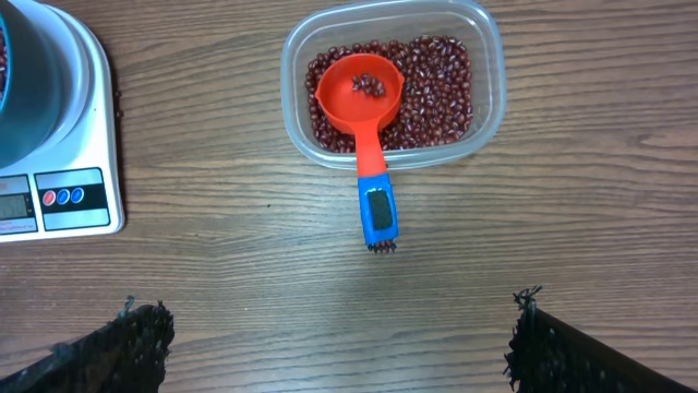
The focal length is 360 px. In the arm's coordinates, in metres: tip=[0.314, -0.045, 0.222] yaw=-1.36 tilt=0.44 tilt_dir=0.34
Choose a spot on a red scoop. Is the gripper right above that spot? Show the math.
Red scoop: pixel (360, 92)
Going straight down, the gripper lands at: (362, 235)
Error right in the picture ≈ -0.001 m
Error up in the picture ≈ 0.123 m
Picture right, in the arm's axes = (cos(yaw), sin(yaw)) = (cos(-1.36), sin(-1.36)) = (0.209, -0.978)
Picture up, in the arm's axes = (-sin(yaw), cos(yaw)) = (0.978, 0.209)
Move = error right × picture right + error up × picture up = -0.001 × (0.209, -0.978) + 0.123 × (0.978, 0.209) = (0.120, 0.027) m
Target = tip + move = (0.314, -0.045) + (0.120, 0.027) = (0.434, -0.018) m
Length of the move = √(0.120² + 0.027²) = 0.123 m
Lined up (within 0.02 m)? 0.123 ≥ 0.02, so no
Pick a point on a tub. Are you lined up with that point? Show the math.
Tub: pixel (485, 76)
Going straight down, the gripper lands at: (362, 235)
Error right in the picture ≈ 0.092 m
Error up in the picture ≈ 0.124 m
Picture right, in the arm's axes = (cos(yaw), sin(yaw)) = (cos(-1.36), sin(-1.36)) = (0.209, -0.978)
Picture up, in the arm's axes = (-sin(yaw), cos(yaw)) = (0.978, 0.209)
Move = error right × picture right + error up × picture up = 0.092 × (0.209, -0.978) + 0.124 × (0.978, 0.209) = (0.140, -0.064) m
Target = tip + move = (0.314, -0.045) + (0.140, -0.064) = (0.454, -0.109) m
Length of the move = √(0.140² + (-0.064)²) = 0.154 m
Lined up (within 0.02 m)? 0.154 ≥ 0.02, so no
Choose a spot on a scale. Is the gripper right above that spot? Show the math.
Scale: pixel (65, 164)
Going straight down, the gripper lands at: (362, 235)
Error right in the picture ≈ -0.275 m
Error up in the picture ≈ 0.065 m
Picture right, in the arm's axes = (cos(yaw), sin(yaw)) = (cos(-1.36), sin(-1.36)) = (0.209, -0.978)
Picture up, in the arm's axes = (-sin(yaw), cos(yaw)) = (0.978, 0.209)
Move = error right × picture right + error up × picture up = -0.275 × (0.209, -0.978) + 0.065 × (0.978, 0.209) = (0.006, 0.283) m
Target = tip + move = (0.314, -0.045) + (0.006, 0.283) = (0.320, 0.238) m
Length of the move = √(0.006² + 0.283²) = 0.283 m
Lined up (within 0.02 m)? 0.283 ≥ 0.02, so no
